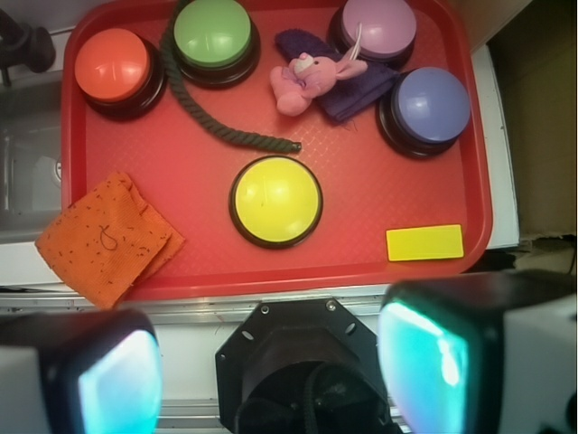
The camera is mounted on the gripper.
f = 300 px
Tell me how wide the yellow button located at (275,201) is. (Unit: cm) 8.2
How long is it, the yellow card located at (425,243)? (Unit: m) 0.071
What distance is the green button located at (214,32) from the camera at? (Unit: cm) 25.8
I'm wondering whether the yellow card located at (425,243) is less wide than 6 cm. Yep
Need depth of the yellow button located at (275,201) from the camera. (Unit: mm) 253
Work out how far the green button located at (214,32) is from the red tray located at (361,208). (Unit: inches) 8.3
